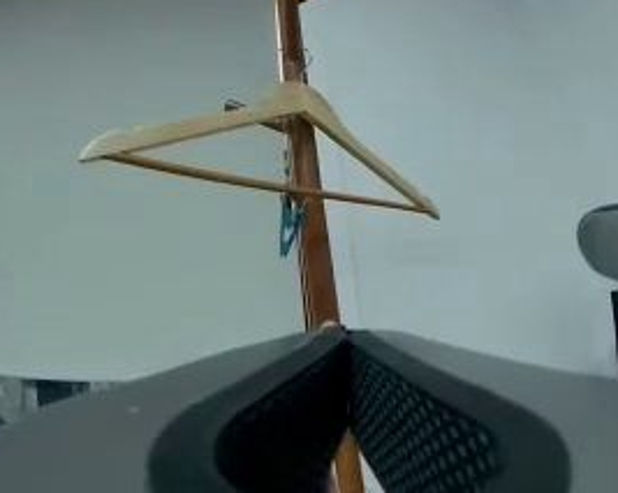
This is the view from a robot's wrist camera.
The depth of the spot at x=526, y=61 is 115.4 centimetres.
Looking through the camera, the spot at x=461, y=288 is about 103.8 centimetres away.
The spot at x=526, y=61 and the spot at x=320, y=142 are 99.1 centimetres apart.
The spot at x=320, y=142 lies at roughly 100.2 centimetres from the camera.
Relative to the camera, the spot at x=417, y=234 sits at a depth of 103.0 centimetres.
The depth at the spot at x=568, y=33 is 98.7 centimetres.
